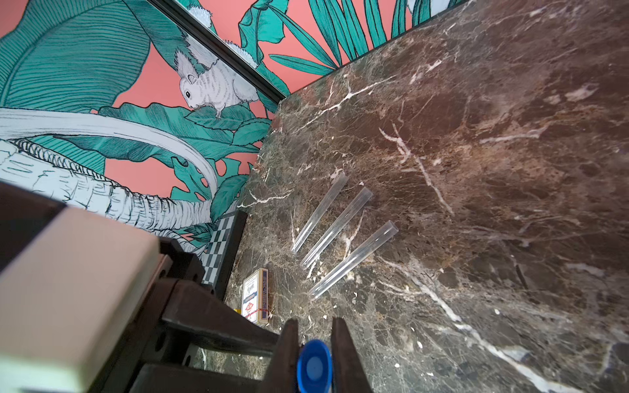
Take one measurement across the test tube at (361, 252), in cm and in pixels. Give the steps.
Actual size ≈ 14.8 cm
Opposite edges: (308, 295), (395, 225)
Size in pixels = √((395 − 308)² + (295 − 225)²) = 112 px
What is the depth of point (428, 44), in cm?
31.9
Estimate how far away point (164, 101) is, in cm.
57.2
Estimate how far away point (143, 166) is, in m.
0.559
